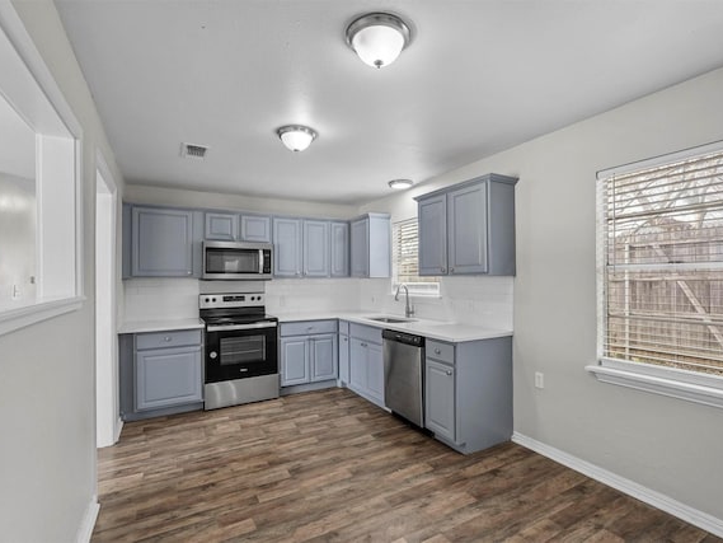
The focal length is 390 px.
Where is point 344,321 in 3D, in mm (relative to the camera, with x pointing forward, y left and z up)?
(4714, 195, -600)

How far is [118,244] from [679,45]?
433cm

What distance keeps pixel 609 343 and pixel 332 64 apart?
2474mm

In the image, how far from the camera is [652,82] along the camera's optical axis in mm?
2157

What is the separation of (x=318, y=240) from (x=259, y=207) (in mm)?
881

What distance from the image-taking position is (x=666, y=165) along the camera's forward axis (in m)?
2.29

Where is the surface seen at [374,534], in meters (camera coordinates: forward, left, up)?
(2.08, -0.07, -1.41)

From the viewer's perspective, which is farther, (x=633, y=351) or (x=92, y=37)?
(x=633, y=351)

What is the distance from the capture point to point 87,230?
2045 mm

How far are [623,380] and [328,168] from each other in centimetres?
300

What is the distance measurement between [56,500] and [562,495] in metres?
2.66

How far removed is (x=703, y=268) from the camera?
2.12m

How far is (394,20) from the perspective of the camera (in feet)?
5.33

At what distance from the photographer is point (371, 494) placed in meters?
2.47

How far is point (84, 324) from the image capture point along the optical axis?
209cm

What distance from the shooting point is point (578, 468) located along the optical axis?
2687 millimetres

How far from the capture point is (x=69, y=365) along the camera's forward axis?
180 centimetres

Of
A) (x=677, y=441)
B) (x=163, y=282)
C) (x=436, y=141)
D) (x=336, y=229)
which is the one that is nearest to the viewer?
(x=677, y=441)

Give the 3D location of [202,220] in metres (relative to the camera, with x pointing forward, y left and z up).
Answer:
(4.45, 1.80, 0.58)

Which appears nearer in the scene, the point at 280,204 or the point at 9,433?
the point at 9,433

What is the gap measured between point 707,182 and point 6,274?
4.87 m

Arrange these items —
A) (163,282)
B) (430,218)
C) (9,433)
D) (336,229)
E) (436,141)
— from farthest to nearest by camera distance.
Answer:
1. (336,229)
2. (163,282)
3. (430,218)
4. (436,141)
5. (9,433)

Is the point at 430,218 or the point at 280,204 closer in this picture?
the point at 430,218
